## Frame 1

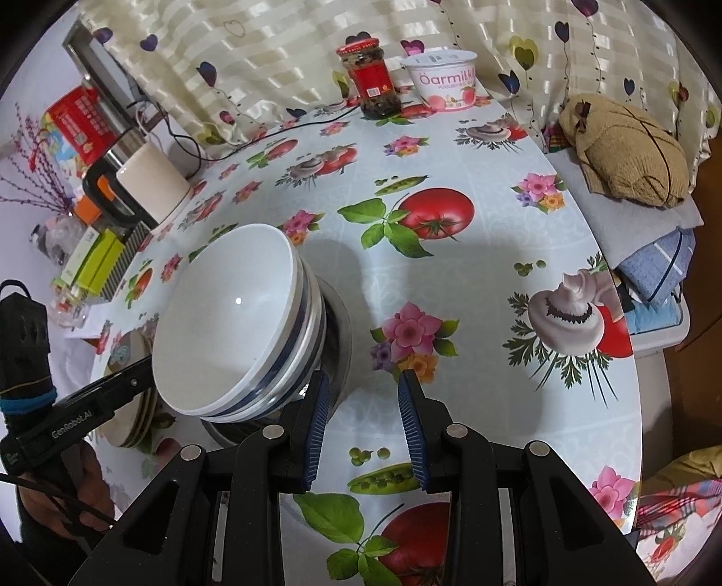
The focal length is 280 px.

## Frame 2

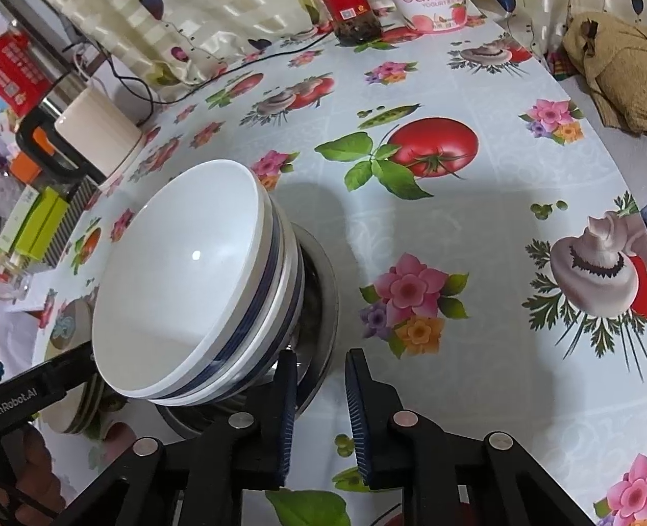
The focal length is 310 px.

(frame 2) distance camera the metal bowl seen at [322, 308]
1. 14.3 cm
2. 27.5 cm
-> 1.
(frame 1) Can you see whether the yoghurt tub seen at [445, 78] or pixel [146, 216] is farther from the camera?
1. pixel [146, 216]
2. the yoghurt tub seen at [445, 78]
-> 1.
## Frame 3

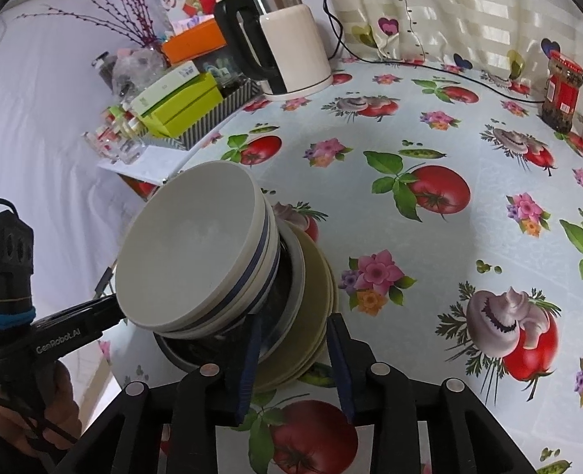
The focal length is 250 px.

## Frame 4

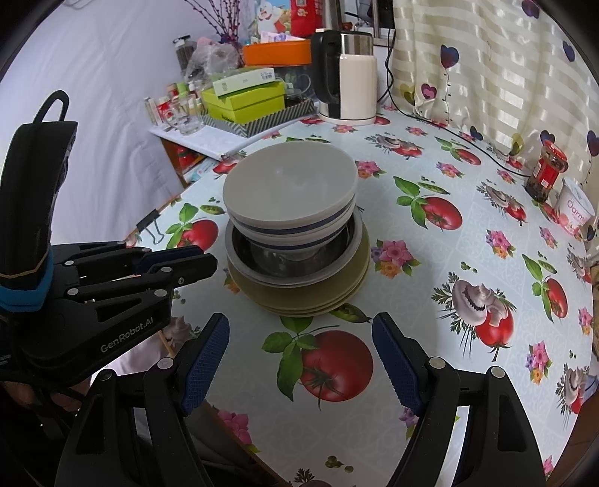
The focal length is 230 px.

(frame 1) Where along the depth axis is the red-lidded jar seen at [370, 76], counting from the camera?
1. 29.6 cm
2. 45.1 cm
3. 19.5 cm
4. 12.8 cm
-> 1.
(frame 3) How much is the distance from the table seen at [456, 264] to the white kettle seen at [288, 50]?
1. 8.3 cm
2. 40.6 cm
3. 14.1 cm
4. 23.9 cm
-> 2.
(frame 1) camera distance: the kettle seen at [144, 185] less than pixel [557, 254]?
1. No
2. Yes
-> 1.
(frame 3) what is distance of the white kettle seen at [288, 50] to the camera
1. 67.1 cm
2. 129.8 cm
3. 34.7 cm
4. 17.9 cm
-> 3.
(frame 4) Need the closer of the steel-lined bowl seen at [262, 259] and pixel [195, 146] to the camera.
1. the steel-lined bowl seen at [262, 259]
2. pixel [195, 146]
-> 1.
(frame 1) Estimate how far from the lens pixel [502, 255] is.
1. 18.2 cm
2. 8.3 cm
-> 1.
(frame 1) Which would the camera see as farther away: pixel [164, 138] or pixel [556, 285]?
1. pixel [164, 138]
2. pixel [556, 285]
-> 1.
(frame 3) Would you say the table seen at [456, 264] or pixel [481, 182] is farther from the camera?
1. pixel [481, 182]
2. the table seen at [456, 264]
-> 1.
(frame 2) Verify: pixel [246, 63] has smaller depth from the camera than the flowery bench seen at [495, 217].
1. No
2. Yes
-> 1.
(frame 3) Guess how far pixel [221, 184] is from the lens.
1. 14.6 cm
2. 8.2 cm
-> 1.
